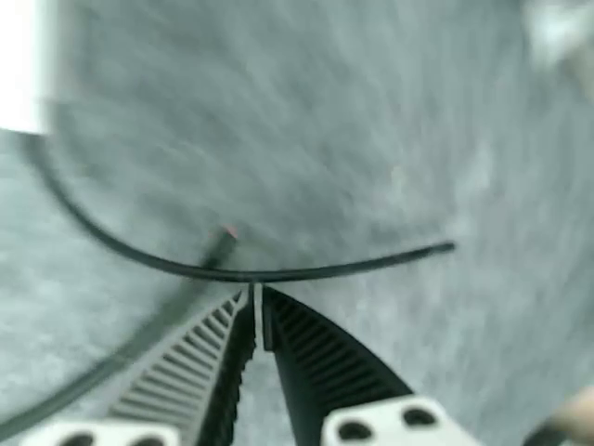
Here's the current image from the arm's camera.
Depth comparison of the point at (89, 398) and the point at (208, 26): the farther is the point at (89, 398).
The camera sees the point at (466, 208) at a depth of 12.8cm.
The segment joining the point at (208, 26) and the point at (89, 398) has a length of 11.9cm.
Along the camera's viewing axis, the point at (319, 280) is 13.1cm out.
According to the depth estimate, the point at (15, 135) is 11.4cm from the camera.
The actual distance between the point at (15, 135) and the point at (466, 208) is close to 13.0cm.
